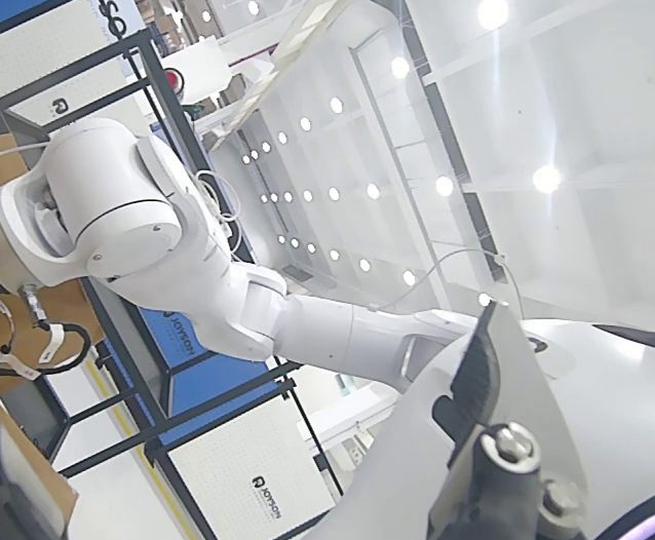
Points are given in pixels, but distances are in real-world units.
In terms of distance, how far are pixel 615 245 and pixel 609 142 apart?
3.211 ft

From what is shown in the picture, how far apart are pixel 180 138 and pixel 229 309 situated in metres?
0.68

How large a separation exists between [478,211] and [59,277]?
245.13 inches

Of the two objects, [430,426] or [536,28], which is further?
[536,28]

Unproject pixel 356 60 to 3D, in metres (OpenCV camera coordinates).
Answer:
(0.367, -2.672, 6.429)

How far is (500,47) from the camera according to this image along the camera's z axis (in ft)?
17.07

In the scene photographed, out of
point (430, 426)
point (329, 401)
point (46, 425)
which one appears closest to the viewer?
point (430, 426)

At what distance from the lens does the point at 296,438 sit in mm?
3524

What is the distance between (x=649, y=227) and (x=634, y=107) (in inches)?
41.57

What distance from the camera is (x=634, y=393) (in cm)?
36.1

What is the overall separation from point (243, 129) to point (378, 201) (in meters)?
2.28

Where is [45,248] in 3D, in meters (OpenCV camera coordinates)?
(-0.194, -0.015, 0.313)

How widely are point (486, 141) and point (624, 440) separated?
5.88 metres

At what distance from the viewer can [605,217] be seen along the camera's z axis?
505.8 cm

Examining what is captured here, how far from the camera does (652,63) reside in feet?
14.40

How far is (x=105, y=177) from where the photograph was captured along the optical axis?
1.028ft

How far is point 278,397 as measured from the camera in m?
3.45

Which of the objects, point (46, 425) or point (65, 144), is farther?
point (46, 425)

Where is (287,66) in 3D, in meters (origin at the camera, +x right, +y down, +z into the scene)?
(-0.560, -2.908, 7.053)

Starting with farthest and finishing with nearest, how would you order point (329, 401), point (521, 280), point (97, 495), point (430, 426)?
point (521, 280) → point (329, 401) → point (97, 495) → point (430, 426)

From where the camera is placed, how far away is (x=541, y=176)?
537.1 centimetres

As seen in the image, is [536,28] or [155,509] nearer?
[155,509]

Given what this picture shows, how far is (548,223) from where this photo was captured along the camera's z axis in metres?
5.53
